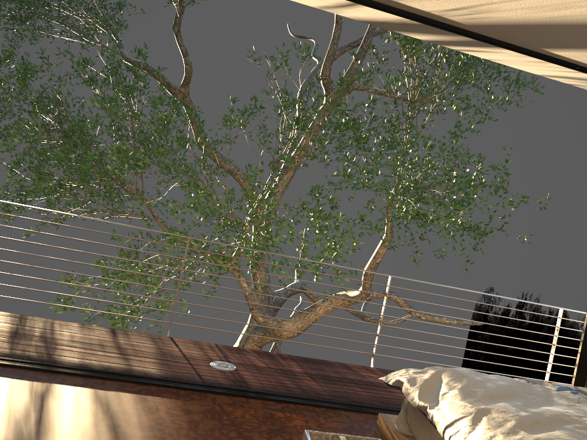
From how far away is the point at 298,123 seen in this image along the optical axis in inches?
278

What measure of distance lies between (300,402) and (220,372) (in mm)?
599

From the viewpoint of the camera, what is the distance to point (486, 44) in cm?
357

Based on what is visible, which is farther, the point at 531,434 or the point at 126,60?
the point at 126,60

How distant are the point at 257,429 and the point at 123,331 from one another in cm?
165

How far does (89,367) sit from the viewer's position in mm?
3223

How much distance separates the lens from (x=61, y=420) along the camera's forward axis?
2.55 metres

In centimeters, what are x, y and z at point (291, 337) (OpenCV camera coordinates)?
(-4, 248, 1142)

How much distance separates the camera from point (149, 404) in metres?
2.89

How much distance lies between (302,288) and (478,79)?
23.7 ft

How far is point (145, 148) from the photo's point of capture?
7.73 meters

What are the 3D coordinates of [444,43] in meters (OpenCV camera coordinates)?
(1.14, -1.33, 3.94)

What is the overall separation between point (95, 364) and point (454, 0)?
2895mm

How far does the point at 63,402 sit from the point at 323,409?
143 cm

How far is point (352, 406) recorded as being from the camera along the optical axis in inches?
133

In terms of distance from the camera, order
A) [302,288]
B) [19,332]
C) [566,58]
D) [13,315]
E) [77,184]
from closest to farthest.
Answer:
[566,58] < [19,332] < [13,315] < [77,184] < [302,288]

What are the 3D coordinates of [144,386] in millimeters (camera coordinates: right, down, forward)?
(-834, 936, 3123)

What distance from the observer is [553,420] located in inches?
75.4

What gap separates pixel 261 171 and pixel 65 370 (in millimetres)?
5620

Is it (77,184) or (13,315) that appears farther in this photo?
(77,184)

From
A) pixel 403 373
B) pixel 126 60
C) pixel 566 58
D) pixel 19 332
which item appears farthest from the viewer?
pixel 126 60

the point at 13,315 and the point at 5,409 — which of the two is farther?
the point at 13,315

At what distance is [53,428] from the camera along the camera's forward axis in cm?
246
